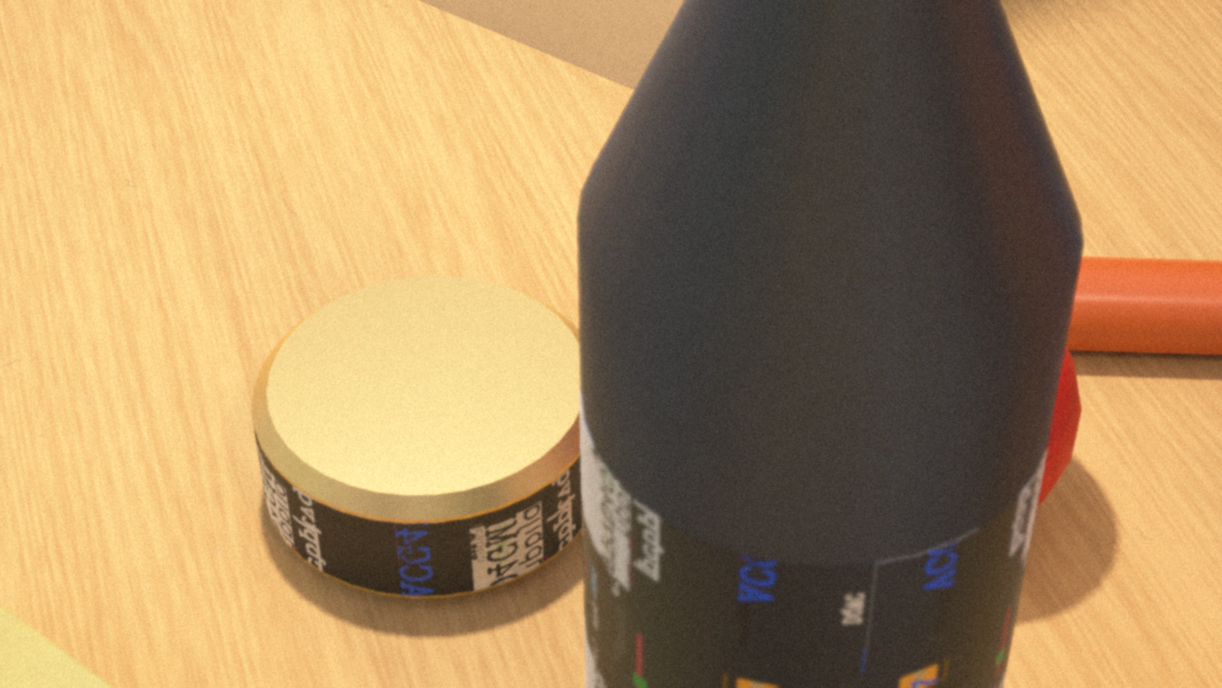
The distance from the camera to the can @ 423,436 is 506 millimetres.
The depth of the spot at 326,397 is 516 millimetres.
Looking through the camera, the spot at 102,536 is about 531 millimetres away.
As far as I can tell, the spot at 676,223 is 301 millimetres from the camera.
The can @ 423,436 lies at a distance from the spot at 102,536 of about 88 millimetres.
